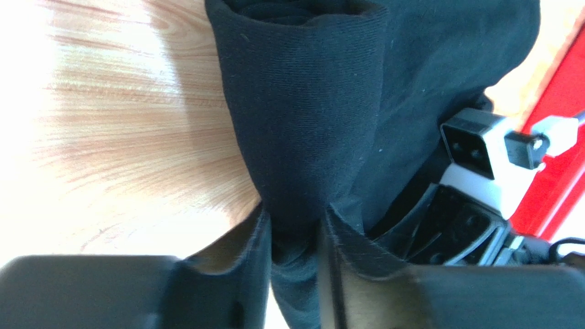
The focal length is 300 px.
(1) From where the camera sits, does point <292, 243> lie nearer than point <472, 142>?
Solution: Yes
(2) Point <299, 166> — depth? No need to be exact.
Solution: Approximately 4 inches.
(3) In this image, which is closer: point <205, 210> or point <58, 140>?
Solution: Point <58, 140> is closer to the camera.
